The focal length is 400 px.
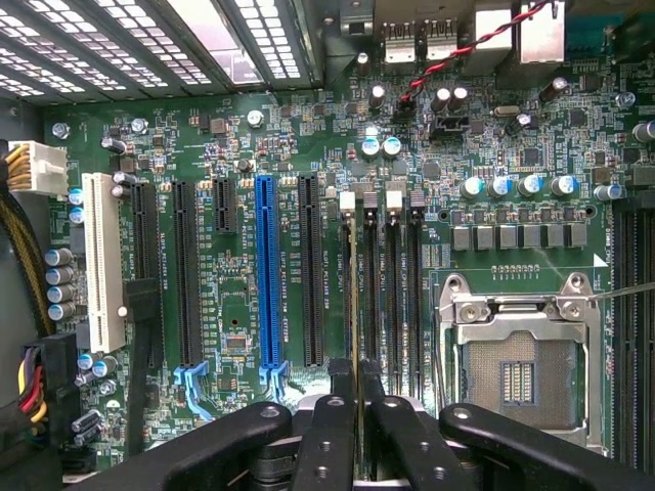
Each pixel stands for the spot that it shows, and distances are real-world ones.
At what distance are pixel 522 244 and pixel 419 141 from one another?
2.68 inches

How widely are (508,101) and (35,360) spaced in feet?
0.821

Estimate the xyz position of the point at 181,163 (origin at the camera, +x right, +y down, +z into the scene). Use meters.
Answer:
(-0.072, -0.044, 0.201)

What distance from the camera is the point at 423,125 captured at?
0.192m

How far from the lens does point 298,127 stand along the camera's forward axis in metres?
0.196

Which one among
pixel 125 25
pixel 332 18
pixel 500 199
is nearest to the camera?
pixel 125 25

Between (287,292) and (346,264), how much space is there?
0.032 metres

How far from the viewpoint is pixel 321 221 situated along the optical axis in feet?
0.644

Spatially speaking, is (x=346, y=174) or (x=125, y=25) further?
(x=346, y=174)

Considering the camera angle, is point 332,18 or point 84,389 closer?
point 332,18

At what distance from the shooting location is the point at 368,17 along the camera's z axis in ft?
0.542

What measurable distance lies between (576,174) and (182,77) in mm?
186

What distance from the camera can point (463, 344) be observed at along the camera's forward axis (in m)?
0.190

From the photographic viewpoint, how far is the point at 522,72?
16.8 centimetres

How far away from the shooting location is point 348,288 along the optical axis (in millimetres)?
196

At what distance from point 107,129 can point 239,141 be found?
6.9 cm

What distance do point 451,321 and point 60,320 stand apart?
198 mm

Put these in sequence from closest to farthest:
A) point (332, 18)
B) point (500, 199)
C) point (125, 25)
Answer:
1. point (125, 25)
2. point (332, 18)
3. point (500, 199)

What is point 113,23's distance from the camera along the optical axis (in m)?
0.130

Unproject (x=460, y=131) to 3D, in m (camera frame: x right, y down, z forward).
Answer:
(0.060, -0.053, 0.180)

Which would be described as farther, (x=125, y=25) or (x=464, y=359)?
(x=464, y=359)

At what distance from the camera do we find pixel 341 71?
19.3cm

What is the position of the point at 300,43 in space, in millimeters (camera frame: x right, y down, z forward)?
(-10, -78, 150)
